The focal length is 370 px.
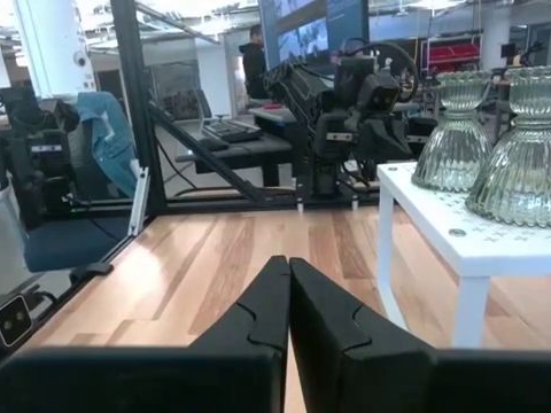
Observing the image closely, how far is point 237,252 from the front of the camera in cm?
59.1

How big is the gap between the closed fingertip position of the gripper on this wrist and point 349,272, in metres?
0.418

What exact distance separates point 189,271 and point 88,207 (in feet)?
1.450

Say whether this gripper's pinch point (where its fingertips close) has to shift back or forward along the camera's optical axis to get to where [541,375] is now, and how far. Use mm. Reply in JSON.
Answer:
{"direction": "back", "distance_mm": 73}

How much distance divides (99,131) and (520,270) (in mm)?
1978

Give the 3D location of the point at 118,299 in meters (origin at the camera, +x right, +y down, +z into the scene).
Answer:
(-0.206, 0.123, 0.478)

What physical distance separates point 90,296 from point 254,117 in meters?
1.190

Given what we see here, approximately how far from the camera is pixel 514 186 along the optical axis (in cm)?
23.0

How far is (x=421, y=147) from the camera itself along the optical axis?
56.1cm

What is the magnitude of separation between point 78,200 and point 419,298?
2.513ft

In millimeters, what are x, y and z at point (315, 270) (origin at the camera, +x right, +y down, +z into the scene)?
(10, 16, 93)

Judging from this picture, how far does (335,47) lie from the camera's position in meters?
1.111

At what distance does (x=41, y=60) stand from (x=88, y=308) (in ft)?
13.124

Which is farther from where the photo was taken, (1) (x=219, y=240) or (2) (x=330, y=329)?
(1) (x=219, y=240)

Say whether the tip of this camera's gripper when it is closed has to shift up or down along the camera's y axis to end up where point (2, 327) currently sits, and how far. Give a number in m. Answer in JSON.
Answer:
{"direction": "down", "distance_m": 0.107}

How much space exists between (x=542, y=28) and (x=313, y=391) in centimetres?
550.4

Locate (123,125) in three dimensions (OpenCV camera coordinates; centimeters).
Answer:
(-77.6, -41.2, 186.1)

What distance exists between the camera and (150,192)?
78.7cm

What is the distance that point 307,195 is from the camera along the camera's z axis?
780 mm

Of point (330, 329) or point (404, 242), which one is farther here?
point (404, 242)

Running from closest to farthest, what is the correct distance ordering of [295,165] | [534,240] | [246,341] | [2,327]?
[246,341], [534,240], [2,327], [295,165]

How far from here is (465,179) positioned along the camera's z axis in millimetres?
299

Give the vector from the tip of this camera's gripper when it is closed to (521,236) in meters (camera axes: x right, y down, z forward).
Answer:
(0.135, -0.002, 0.109)

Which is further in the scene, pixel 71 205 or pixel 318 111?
pixel 71 205

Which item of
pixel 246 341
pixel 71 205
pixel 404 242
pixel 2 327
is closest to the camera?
pixel 246 341

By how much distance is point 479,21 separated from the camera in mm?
4337

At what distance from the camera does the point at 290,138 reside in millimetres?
1167
